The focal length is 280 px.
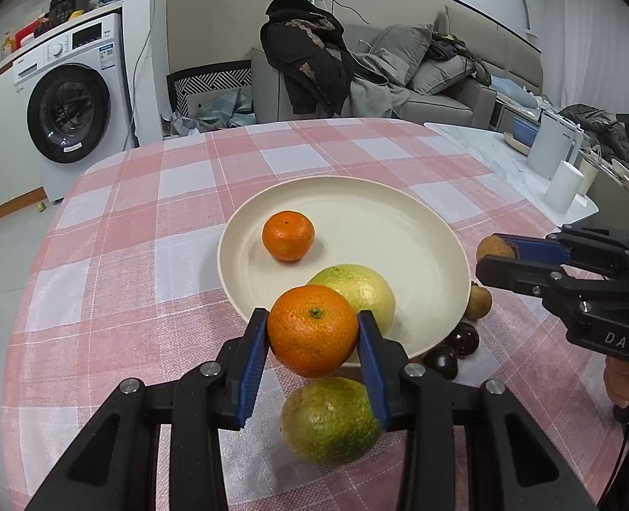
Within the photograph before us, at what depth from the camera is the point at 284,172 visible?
14.57 inches

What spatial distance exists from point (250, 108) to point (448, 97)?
1370 millimetres

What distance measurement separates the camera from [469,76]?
1.348 m

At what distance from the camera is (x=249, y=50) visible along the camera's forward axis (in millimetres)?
1419

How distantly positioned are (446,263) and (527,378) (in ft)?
0.459

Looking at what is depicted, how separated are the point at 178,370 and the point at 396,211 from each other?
265mm

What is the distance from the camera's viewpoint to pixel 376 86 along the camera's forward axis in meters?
1.146

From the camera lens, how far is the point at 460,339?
182 millimetres

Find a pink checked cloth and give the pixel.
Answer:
(141,255)

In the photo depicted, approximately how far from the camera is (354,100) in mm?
1166

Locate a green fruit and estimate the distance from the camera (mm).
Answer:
(329, 421), 113 mm

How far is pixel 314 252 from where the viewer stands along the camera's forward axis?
0.848ft

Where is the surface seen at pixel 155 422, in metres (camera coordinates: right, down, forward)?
(-0.049, 0.053, 0.063)

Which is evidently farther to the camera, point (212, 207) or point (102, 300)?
point (212, 207)

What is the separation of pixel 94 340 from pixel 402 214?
0.332m

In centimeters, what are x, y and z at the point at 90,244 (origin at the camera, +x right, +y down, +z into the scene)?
(-26.4, -1.0, 24.5)

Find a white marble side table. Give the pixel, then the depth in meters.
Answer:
(522, 175), 0.729 meters

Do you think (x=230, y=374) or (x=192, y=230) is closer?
(x=230, y=374)

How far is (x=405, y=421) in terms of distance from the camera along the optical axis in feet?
0.213

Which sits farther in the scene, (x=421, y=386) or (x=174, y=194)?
(x=174, y=194)

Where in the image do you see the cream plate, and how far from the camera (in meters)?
(428, 233), 0.273 meters
